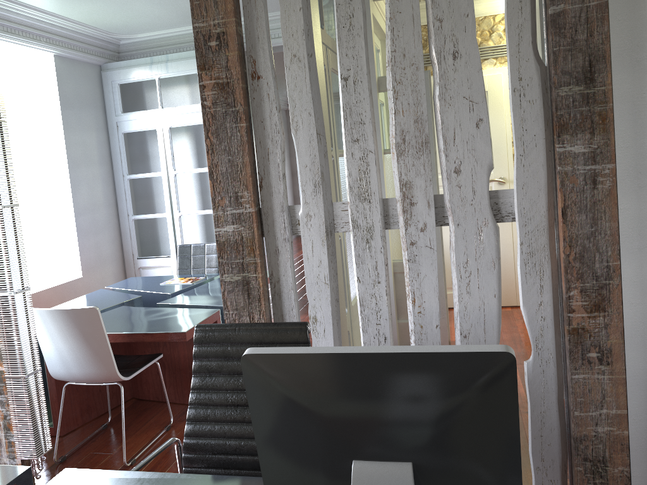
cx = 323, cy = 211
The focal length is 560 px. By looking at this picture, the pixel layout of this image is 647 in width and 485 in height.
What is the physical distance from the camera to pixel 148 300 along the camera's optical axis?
4.49 metres

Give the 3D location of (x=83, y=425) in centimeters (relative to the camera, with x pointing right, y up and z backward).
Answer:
(-156, -139, -363)

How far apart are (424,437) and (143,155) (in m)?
5.78

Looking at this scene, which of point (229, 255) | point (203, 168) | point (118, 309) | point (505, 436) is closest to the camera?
point (505, 436)

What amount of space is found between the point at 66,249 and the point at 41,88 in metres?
1.54

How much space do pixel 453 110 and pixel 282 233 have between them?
31.4 inches

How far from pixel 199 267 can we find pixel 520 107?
3784mm

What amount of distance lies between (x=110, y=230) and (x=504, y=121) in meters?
4.10

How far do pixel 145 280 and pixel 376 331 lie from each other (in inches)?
132

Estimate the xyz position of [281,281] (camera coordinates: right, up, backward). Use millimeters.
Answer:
(-166, -278, -2216)

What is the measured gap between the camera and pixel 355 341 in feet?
10.8

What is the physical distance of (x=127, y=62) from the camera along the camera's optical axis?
5783mm

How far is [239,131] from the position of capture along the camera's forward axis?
7.05ft

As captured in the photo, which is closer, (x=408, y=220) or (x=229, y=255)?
(x=408, y=220)

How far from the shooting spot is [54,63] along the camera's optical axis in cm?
518

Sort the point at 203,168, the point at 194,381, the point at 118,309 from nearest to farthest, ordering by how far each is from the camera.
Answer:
1. the point at 194,381
2. the point at 118,309
3. the point at 203,168

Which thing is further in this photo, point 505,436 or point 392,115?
point 392,115

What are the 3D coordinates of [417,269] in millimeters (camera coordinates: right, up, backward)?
(351, -220, -2090)

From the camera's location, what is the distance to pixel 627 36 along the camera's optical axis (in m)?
1.81

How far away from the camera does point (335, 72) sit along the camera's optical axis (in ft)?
10.6

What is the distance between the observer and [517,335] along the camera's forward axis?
181 inches

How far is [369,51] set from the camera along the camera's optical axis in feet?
13.9
